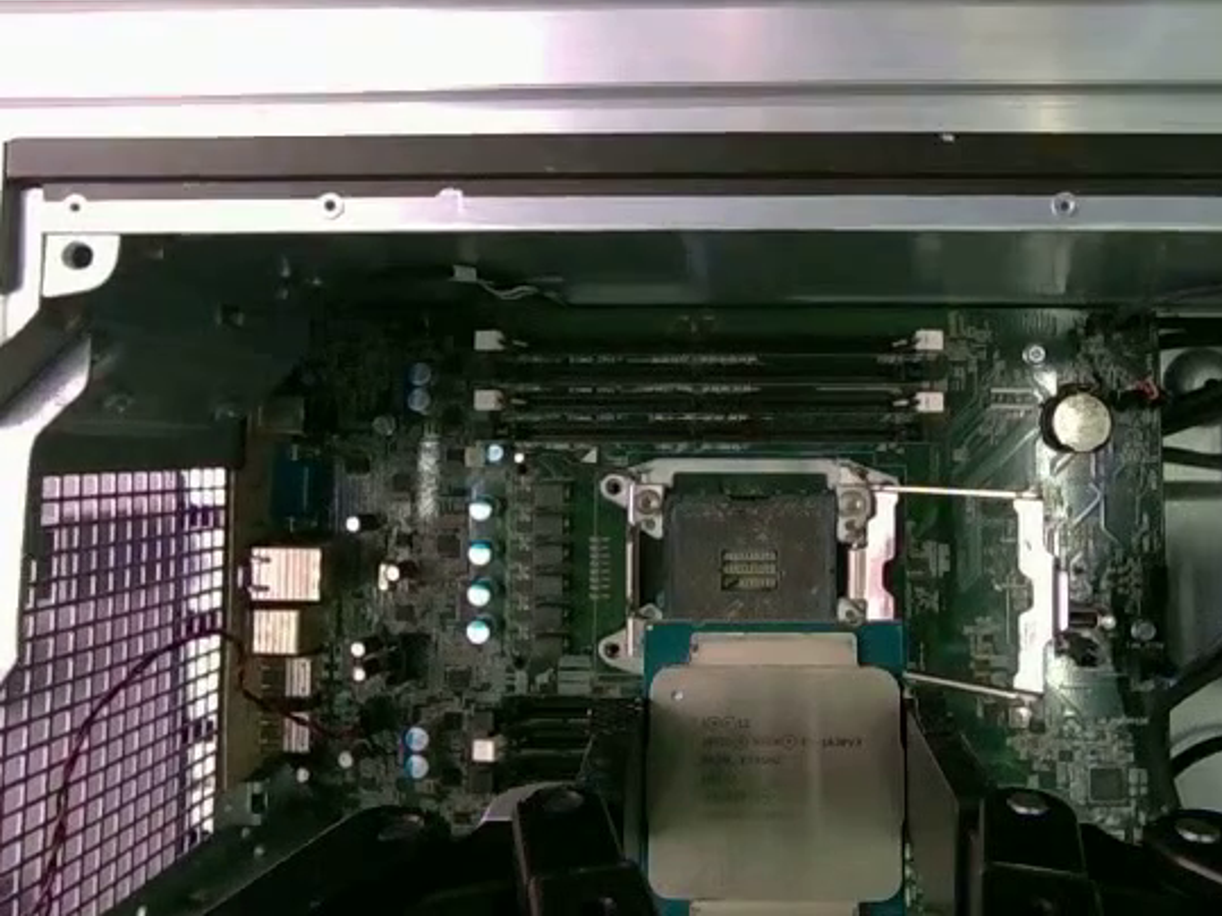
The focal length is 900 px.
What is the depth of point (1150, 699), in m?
0.306
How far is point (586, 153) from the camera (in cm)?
16.9
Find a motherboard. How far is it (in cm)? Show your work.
Pixel: (556, 479)
Endpoints: (322, 561), (1163, 572)
Size in the image = √((1163 - 322)² + (572 - 561)²) = 841 px
True size ≈ 28.3 cm
Depth = focal length × true size / size in the image = 900 × 28.3 / 841 = 30.3 cm
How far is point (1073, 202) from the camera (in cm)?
16.7
